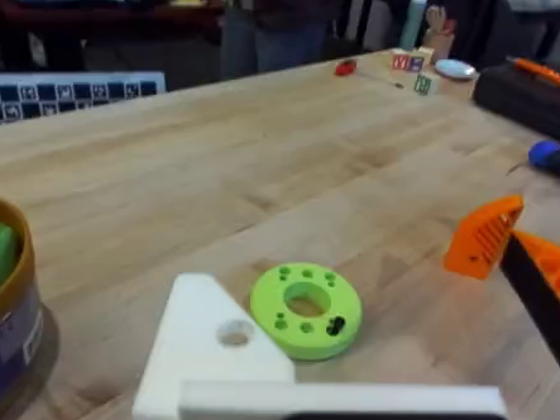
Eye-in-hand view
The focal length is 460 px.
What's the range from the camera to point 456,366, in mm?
In camera coordinates, point 456,366 has a depth of 352 millimetres.
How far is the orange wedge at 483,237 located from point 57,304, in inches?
As the crow flies, the orange wedge at 483,237 to point 57,304 is 14.3 inches.
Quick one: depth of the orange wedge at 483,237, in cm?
Measured from the camera, the orange wedge at 483,237 is 41.3 centimetres away.
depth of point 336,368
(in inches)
Along the camera's viewing axis, point 336,368 is 13.3 inches out.
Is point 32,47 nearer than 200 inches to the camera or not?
yes
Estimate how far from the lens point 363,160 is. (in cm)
Point 363,160 is at a depth of 60.1 centimetres.
